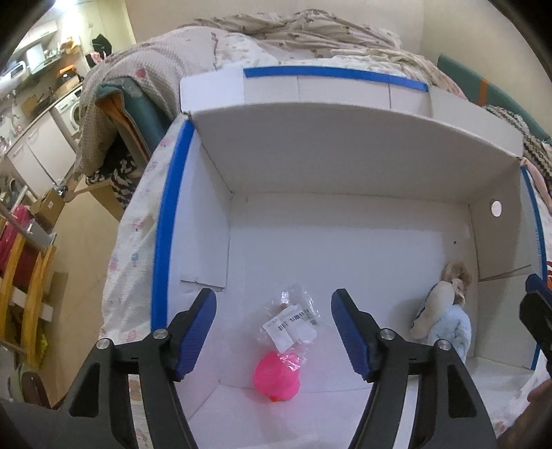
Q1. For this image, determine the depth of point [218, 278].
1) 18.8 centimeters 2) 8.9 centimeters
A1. 1

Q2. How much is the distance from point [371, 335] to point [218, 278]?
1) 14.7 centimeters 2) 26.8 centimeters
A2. 1

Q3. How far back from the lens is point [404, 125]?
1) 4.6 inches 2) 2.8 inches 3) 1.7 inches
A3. 1

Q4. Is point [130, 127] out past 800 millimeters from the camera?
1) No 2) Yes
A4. 1

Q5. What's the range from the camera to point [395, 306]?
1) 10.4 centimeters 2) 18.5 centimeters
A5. 2

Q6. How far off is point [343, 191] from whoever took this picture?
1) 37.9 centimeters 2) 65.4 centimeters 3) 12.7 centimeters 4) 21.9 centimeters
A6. 4

